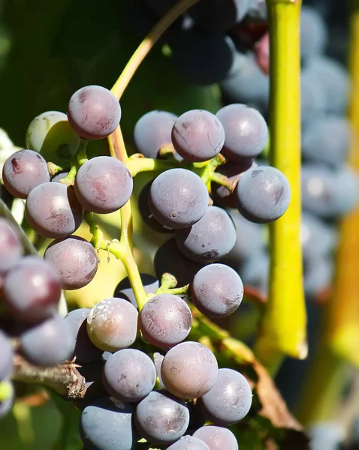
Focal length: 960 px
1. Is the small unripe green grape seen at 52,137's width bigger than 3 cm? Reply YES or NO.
NO.
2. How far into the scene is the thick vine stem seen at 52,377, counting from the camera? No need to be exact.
About 23 cm.
